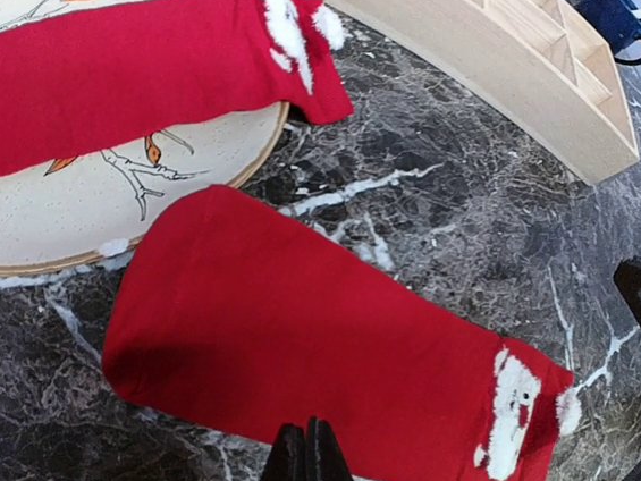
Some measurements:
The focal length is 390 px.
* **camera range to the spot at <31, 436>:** 0.10 metres
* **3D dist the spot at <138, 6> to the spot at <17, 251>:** 0.12 metres
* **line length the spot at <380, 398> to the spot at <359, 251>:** 0.06 metres
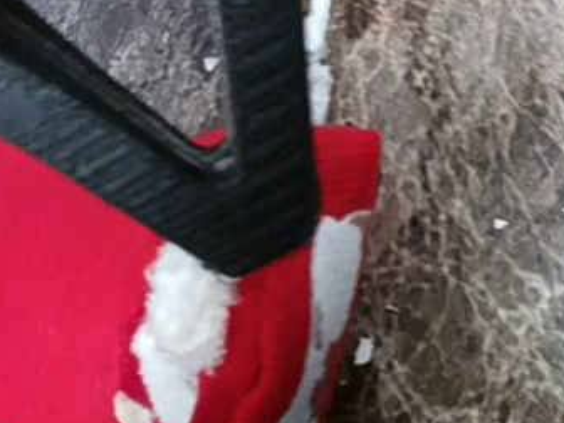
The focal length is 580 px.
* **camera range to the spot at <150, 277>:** 0.09 metres
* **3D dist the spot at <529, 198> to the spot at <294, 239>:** 0.05 metres
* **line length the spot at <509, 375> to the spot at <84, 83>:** 0.08 metres
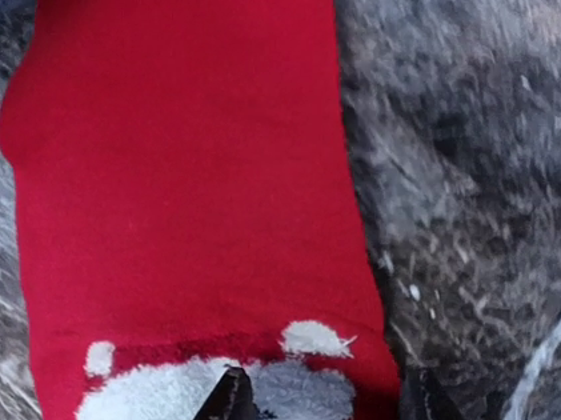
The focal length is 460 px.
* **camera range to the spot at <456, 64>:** 0.09 metres
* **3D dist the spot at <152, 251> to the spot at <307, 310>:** 0.03 metres
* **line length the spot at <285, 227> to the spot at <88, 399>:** 0.06 metres
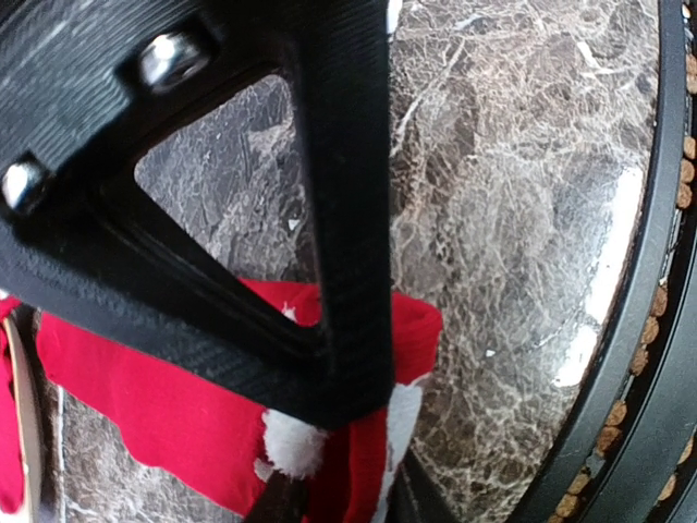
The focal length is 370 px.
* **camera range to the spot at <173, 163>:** 0.15 metres
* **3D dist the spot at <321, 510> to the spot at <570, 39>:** 0.15 metres
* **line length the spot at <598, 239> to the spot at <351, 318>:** 0.08 metres
